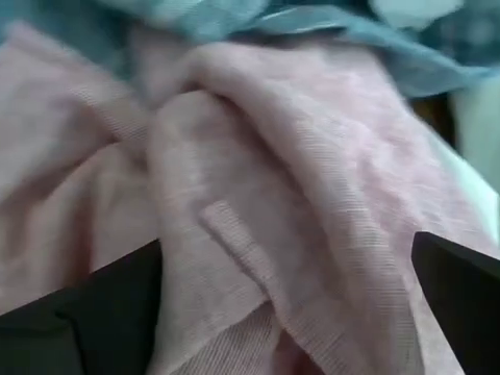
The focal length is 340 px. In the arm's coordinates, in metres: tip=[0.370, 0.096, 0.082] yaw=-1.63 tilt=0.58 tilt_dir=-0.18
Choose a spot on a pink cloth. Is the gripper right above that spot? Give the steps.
Pink cloth: at (308, 222)
Where the gripper would land: (303, 244)
Gap right in the picture ≈ 0.002 m
Gap up in the picture ≈ 0.007 m
Picture right, in the arm's axes = (cos(yaw), sin(yaw)) = (cos(-1.63), sin(-1.63)) = (-0.059, -0.998)
Picture up, in the arm's axes = (-sin(yaw), cos(yaw)) = (0.998, -0.059)
Move = gap right × picture right + gap up × picture up = 0.002 × (-0.059, -0.998) + 0.007 × (0.998, -0.059) = (0.007, -0.002) m
New position = tip + move = (0.370, 0.096) + (0.007, -0.002) = (0.377, 0.094) m
Length of the move = √(0.007² + (-0.002)²) = 0.007 m
Lined up (within 0.02 m)? 0.007 < 0.02, so yes
